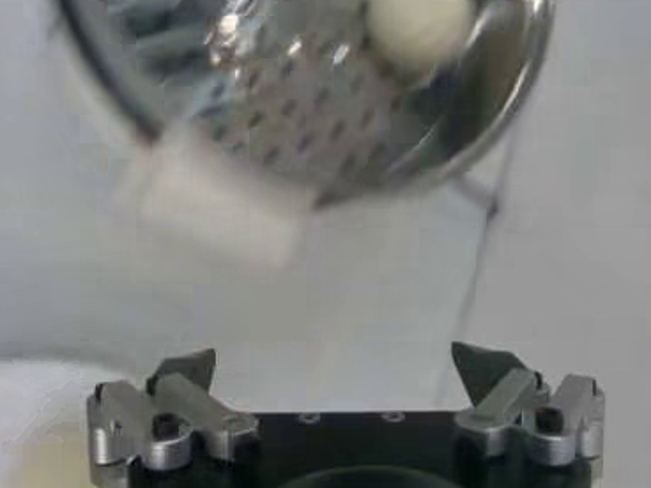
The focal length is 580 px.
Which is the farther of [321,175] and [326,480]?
[321,175]

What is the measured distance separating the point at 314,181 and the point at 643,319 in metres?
0.326

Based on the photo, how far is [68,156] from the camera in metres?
0.432

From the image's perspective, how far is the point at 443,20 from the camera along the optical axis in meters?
0.370

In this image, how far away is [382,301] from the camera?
57.3cm

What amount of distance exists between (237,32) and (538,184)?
0.403 m

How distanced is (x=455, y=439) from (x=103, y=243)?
35.9cm

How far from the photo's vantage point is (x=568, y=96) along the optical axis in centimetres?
62.7

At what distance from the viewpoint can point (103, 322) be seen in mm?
447

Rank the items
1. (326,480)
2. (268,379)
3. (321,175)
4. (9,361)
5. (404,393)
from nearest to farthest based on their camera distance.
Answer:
(326,480)
(321,175)
(9,361)
(268,379)
(404,393)

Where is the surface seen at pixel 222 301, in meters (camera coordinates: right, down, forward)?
(-0.088, 0.048, 0.494)

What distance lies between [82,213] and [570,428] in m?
0.384

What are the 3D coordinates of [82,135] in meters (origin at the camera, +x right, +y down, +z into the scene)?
(-0.186, -0.083, 0.437)

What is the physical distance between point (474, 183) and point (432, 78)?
25.5 centimetres

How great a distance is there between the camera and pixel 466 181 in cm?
62.4

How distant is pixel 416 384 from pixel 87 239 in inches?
13.59

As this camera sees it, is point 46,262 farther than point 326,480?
Yes

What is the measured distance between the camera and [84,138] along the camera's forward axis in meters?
0.437

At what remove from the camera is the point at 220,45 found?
34.3 cm

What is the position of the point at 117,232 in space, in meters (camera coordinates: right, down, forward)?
(-0.163, -0.009, 0.451)

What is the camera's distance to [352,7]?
380 millimetres

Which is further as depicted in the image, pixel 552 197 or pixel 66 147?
pixel 552 197

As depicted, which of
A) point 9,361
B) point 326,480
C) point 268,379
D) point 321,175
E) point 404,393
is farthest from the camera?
point 404,393
